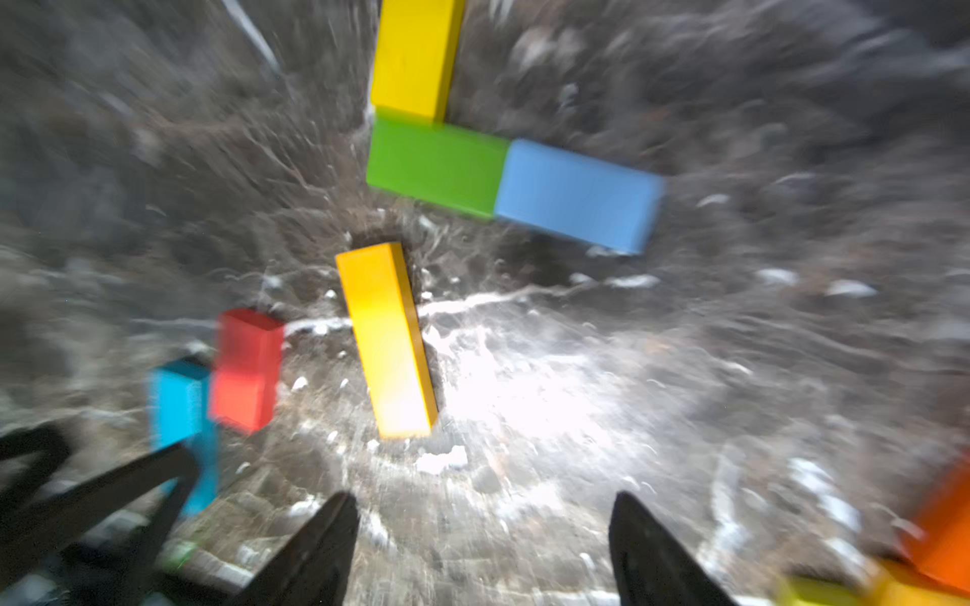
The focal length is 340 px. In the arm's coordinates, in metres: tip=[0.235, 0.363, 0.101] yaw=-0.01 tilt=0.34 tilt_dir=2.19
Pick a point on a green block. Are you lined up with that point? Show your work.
Green block: pixel (436, 165)
Spot straight below the gripper: (516, 381)
Offset right in the picture ~ -0.035 m
Offset up in the picture ~ 0.097 m
Picture right, in the arm's axes = (cos(yaw), sin(yaw)) = (cos(-0.01), sin(-0.01)) = (1.000, -0.010)
Picture up, in the arm's axes = (-sin(yaw), cos(yaw)) = (0.010, 1.000)
Move = offset right * picture right + offset up * picture up = -0.035 * (1.000, -0.010) + 0.097 * (0.010, 1.000) = (-0.034, 0.097) m
New position = tip + move = (0.235, 0.363) + (-0.034, 0.097) = (0.201, 0.460) m
Length of the move = sqrt((-0.034)**2 + 0.097**2) = 0.103 m
Lined up (within 0.02 m)? 0.103 >= 0.02, so no
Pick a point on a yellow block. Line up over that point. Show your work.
Yellow block: pixel (415, 52)
Spot straight below the gripper: (516, 381)
Offset right in the picture ~ -0.043 m
Offset up in the picture ~ 0.139 m
Picture right, in the arm's axes = (cos(yaw), sin(yaw)) = (cos(-0.01), sin(-0.01)) = (1.000, -0.010)
Picture up, in the arm's axes = (-sin(yaw), cos(yaw)) = (0.010, 1.000)
Move = offset right * picture right + offset up * picture up = -0.043 * (1.000, -0.010) + 0.139 * (0.010, 1.000) = (-0.042, 0.139) m
New position = tip + move = (0.235, 0.363) + (-0.042, 0.139) = (0.193, 0.502) m
Length of the move = sqrt((-0.042)**2 + 0.139**2) = 0.145 m
Lined up to begin with (within 0.02 m)? 0.145 >= 0.02, so no
